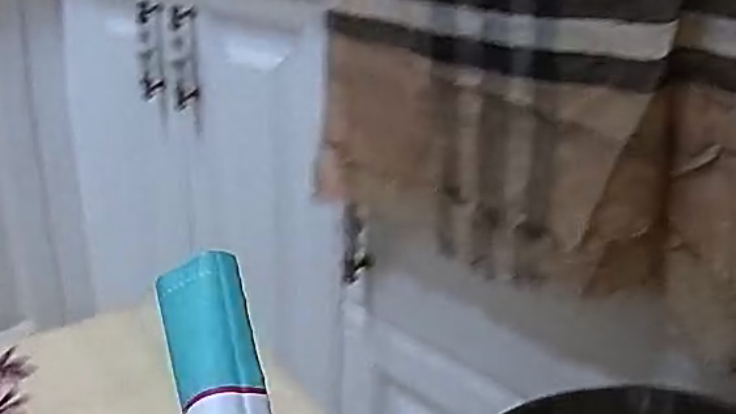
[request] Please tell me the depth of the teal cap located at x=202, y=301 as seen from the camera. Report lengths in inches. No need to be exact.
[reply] 6
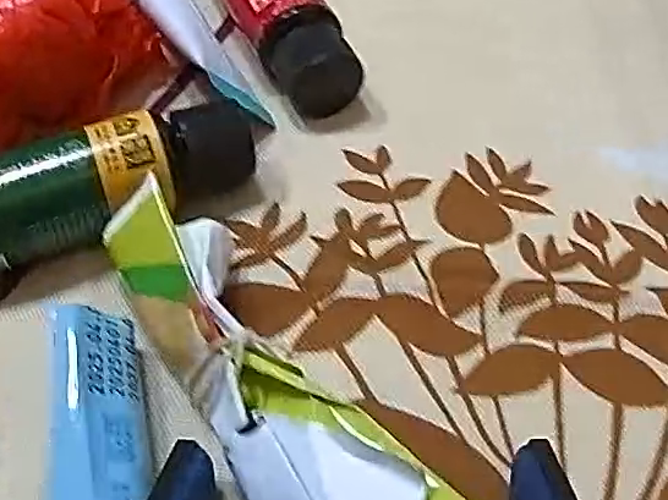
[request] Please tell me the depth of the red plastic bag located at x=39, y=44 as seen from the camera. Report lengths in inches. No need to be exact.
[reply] 6
